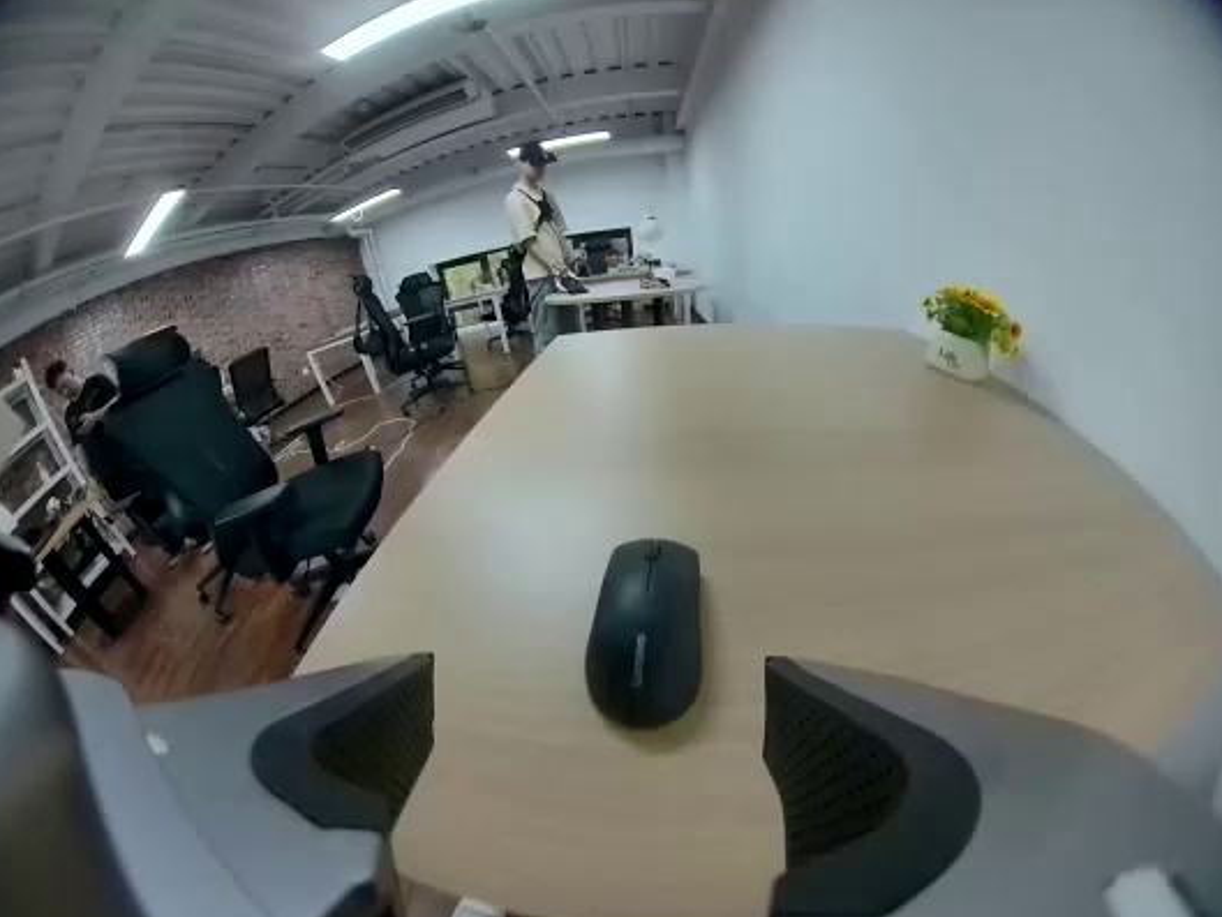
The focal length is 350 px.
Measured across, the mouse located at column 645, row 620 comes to 5.5 cm.
